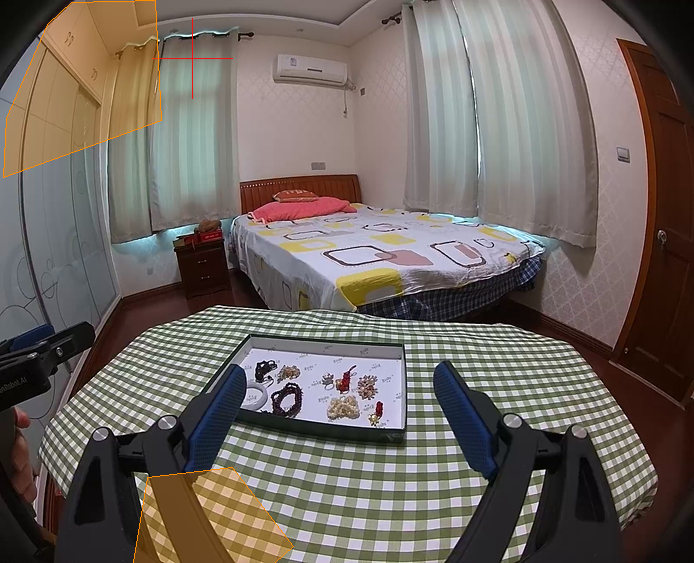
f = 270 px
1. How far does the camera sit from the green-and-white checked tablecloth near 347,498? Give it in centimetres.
About 25 centimetres from the camera.
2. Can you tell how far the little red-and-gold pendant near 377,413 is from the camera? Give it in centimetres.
It's roughly 38 centimetres from the lens.
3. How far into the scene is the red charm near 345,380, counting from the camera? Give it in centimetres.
Around 45 centimetres.
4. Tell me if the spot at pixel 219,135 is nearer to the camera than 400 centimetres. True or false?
True
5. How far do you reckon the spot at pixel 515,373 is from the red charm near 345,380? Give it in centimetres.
It comes to 34 centimetres.
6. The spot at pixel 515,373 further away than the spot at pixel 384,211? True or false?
False
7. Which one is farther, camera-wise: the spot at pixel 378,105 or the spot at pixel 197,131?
The spot at pixel 378,105, I'd say.
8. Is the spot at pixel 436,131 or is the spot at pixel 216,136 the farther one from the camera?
The spot at pixel 216,136 is further away.
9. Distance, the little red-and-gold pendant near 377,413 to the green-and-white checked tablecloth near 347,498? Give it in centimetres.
Close to 15 centimetres.
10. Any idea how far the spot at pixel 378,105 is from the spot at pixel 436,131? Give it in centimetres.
roughly 99 centimetres
